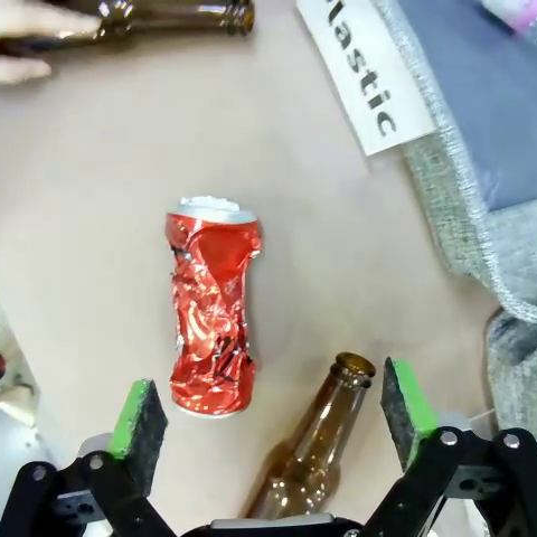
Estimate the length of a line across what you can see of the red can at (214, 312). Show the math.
True size ≈ 12.6 cm
Edges: (214, 198), (214, 415)
Apparent size = 415 - 198 = 217 px
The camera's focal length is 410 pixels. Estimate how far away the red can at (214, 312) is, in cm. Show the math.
Distance = focal length * true size / apparent size = 410 * 12.6 / 217 = 23.8 cm
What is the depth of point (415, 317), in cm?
24.8
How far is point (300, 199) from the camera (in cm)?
24.7
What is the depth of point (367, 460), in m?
0.27
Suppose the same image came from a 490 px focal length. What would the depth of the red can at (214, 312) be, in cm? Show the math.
Distance = focal length * true size / apparent size = 490 * 12.6 / 217 = 28.5 cm
